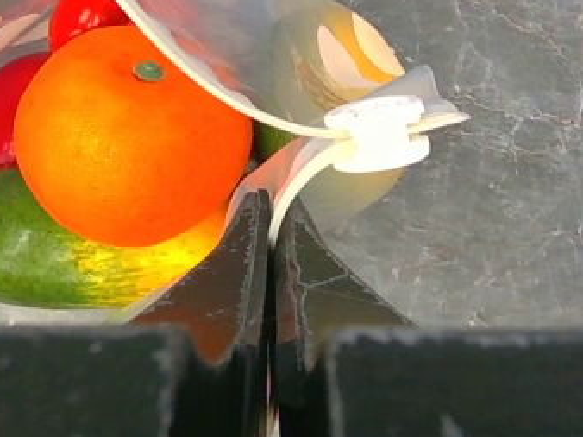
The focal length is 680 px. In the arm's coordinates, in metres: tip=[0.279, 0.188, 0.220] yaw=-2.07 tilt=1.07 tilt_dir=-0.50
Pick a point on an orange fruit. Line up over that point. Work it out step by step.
Orange fruit: pixel (130, 152)
Where the gripper would land: (278, 226)
Error right in the image ≈ -0.044 m
Error up in the image ≈ 0.017 m
Image right, in the arm's axes = (cos(yaw), sin(yaw)) = (cos(-2.07), sin(-2.07)) = (-0.479, -0.878)
Image up, in the arm's axes = (-sin(yaw), cos(yaw)) = (0.878, -0.479)
Move = error right × image right + error up × image up = -0.044 × (-0.479, -0.878) + 0.017 × (0.878, -0.479) = (0.036, 0.030) m
Goal = tip + move = (0.279, 0.188) + (0.036, 0.030) = (0.315, 0.218) m
Length of the move = √(0.036² + 0.030²) = 0.047 m
Lined up before moving (within 0.02 m)? 0.047 ≥ 0.02, so no
